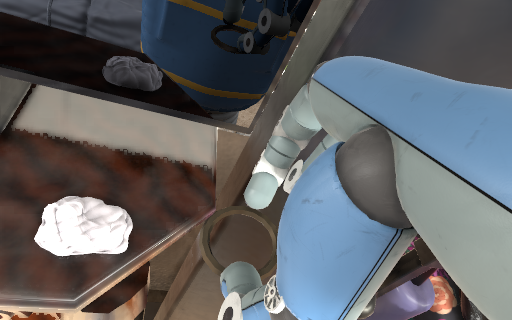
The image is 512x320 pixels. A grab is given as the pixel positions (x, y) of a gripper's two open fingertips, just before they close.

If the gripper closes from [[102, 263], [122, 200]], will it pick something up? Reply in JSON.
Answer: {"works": true}

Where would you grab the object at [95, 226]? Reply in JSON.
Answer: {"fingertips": [[72, 268], [98, 193]]}

